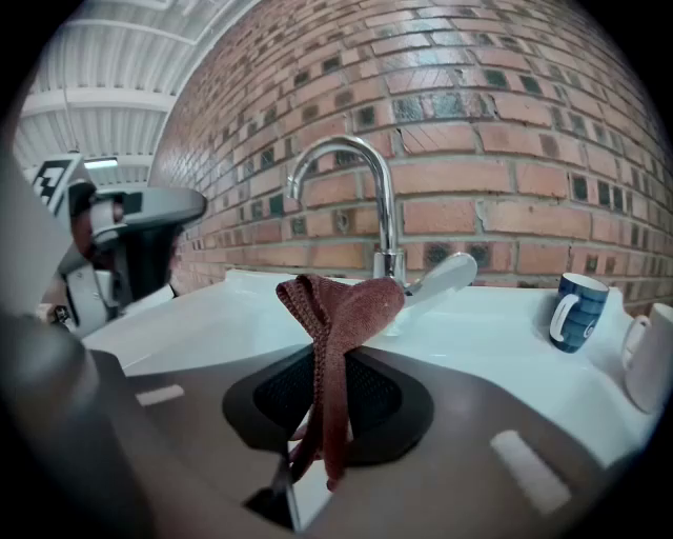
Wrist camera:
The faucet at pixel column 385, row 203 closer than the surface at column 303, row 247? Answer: Yes
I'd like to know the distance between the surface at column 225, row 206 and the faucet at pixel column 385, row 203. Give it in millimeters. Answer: 510 mm
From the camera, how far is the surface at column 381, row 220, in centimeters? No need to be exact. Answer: 18 cm
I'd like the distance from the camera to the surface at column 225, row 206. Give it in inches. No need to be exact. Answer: 17 in
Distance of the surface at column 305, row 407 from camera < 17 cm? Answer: Yes
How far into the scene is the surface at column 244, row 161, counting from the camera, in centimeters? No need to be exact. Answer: 36 cm
